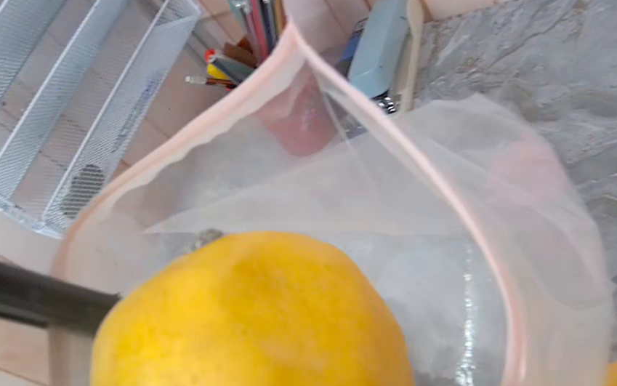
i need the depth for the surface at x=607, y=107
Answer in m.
Approximately 0.395 m.
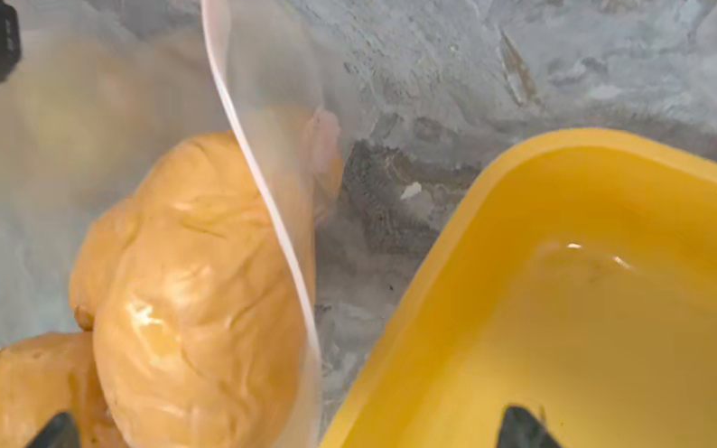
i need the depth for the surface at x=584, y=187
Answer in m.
Approximately 0.283 m.
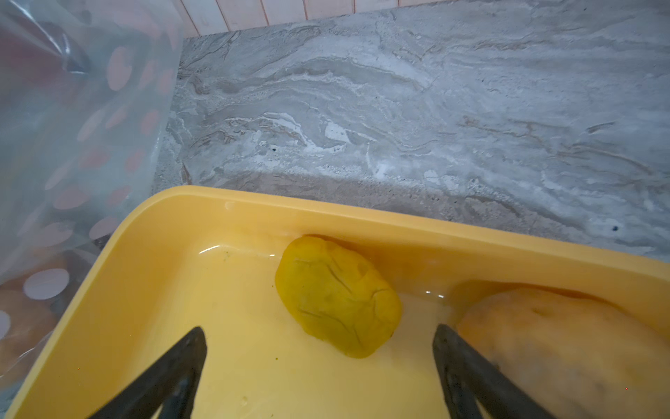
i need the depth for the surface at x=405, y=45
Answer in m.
Approximately 0.303 m.
